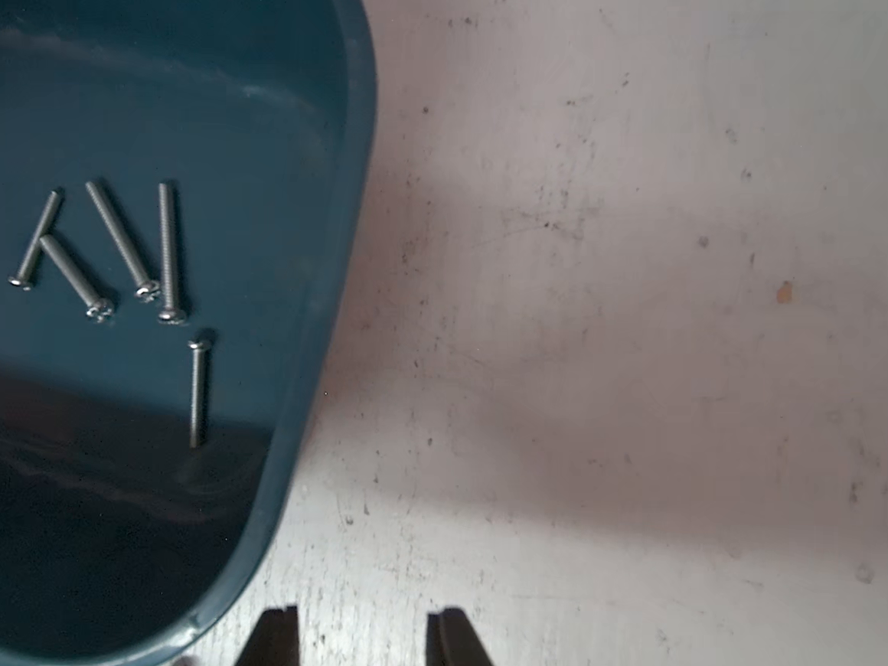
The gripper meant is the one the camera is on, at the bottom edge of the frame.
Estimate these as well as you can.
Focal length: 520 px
the thin screw @ x=99, y=307 left or right of hand	Left
offset to the short screw @ x=22, y=282, gripper frame	Left 124 mm / up 28 mm / forward 103 mm
